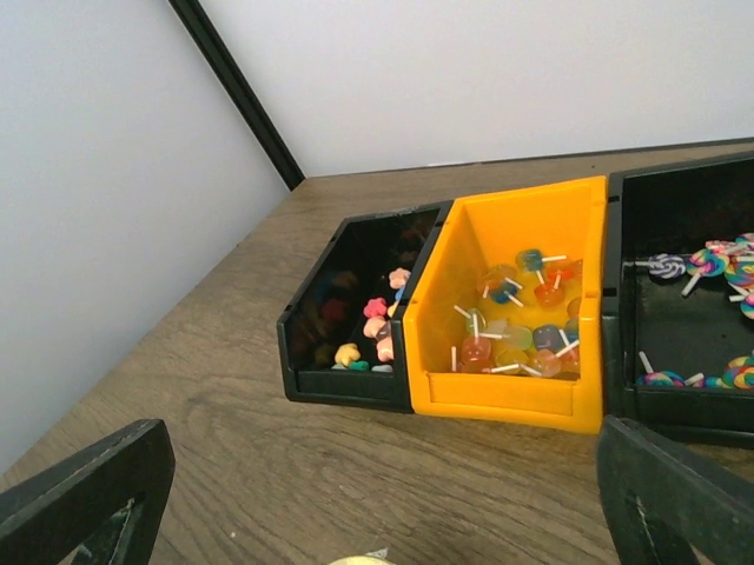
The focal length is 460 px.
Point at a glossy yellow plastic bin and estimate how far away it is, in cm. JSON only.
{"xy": [554, 218], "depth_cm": 36.5}
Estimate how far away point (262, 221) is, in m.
0.77
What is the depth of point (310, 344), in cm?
40.0
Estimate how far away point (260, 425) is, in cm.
41.4
